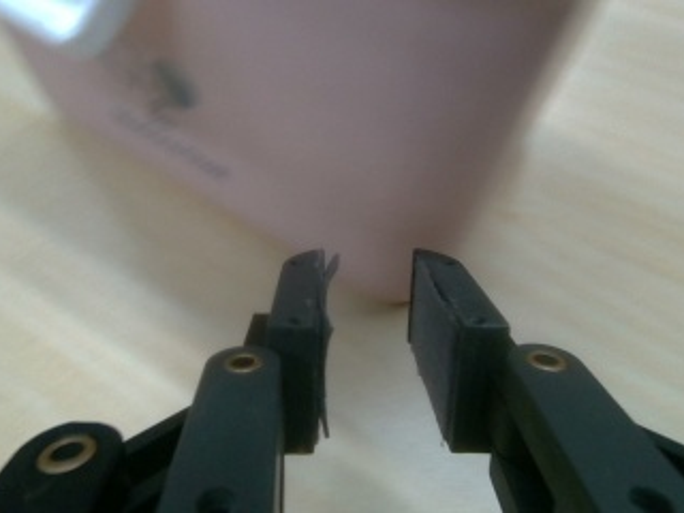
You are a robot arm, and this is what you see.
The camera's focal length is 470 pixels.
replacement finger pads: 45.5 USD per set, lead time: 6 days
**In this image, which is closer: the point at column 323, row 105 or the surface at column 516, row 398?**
The surface at column 516, row 398

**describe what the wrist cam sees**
Two black gripper fingers are open in front of a blurry pinkish object with dark markings, over a pale wood-grain surface.

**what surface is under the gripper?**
Light, pale wood-grain surface

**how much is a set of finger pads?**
45.5 USD

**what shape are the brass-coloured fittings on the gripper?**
Round, ring-shaped

